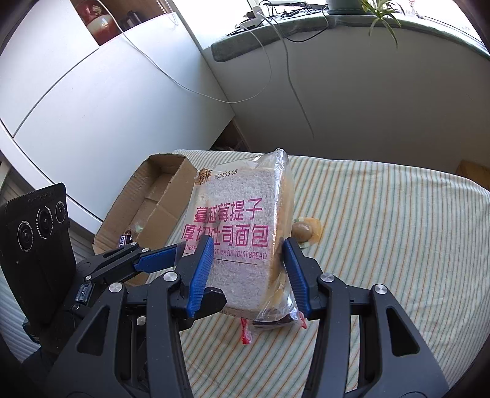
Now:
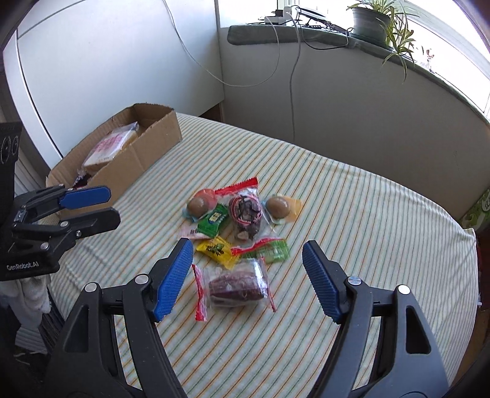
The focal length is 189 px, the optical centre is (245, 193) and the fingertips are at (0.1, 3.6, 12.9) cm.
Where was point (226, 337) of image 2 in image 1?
[271, 352]
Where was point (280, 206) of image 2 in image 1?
[302, 231]
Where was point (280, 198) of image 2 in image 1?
[301, 223]
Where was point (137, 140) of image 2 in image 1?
[162, 198]
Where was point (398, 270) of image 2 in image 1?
[426, 265]
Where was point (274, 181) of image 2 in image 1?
[294, 205]
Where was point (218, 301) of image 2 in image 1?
[258, 327]
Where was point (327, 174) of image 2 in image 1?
[344, 182]
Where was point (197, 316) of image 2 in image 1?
[243, 340]
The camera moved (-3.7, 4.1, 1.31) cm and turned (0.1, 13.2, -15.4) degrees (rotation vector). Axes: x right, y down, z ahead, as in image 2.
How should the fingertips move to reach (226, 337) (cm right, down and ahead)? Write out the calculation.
Same point in image 1: (271, 352)
Lens distortion: too large to triangulate
Depth by eye: about 13.5 cm
Right of the camera: about -1.8 cm
Down from the camera: about 13.1 cm
Offset = (right, down, depth) - fingertips = (-1.8, 13.1, 13.5) - (0.1, 3.6, 12.9) = (-1.9, 9.5, 0.6) cm
Between the fingers? no
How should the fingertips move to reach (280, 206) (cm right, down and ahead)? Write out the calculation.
Same point in image 1: (302, 231)
Lens distortion: small
Corrected for the turn = (302, 231) rotated by (-0.1, -13.2, 15.4) degrees = (246, 238)
Disparity in x = 246 - 280 = -34 px
Pixels from centre = 246 - 245 = 1 px
Depth = (focal length * move right - pixels from centre * move ahead) / disparity = (189 * (-3.7) - 1 * 1.31) / (-34) = (-699.3 - 1.31) / (-34) = -700.61 / (-34) = 20.6 cm
Right of the camera = (x - centre x) * depth / focal length = (280 - 245) * 20.6 / 189 = 3.8 cm
Down from the camera = (y - centre y) * depth / focal length = (206 - 193) * 20.6 / 189 = 1.4 cm
Offset = (right, down, depth) - fingertips = (3.8, 1.4, 20.6) - (0.1, 3.6, 12.9) = (3.7, -2.2, 7.7) cm
Between the fingers? no
